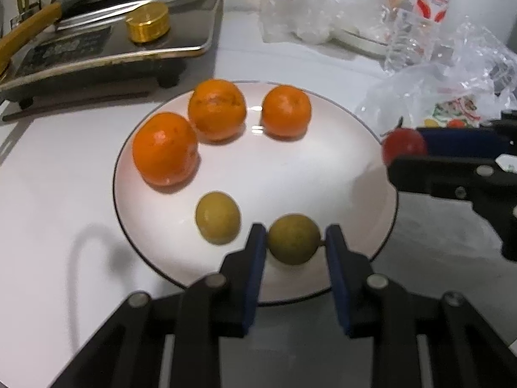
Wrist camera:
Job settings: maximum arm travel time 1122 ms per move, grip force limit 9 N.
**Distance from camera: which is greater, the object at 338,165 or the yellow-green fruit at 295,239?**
the object at 338,165

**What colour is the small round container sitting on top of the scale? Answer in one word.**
Gold

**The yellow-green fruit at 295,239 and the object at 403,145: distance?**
0.07 m

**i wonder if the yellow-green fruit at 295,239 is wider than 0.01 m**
yes

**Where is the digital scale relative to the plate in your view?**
The scale is next to the plate, on the same white surface.

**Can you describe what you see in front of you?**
A plate of round fruits sits on a white table in front of gripper fingers, with another gripper holding a small red item, a scale and clear plastic bags nearby.

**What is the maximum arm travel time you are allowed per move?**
1122 ms

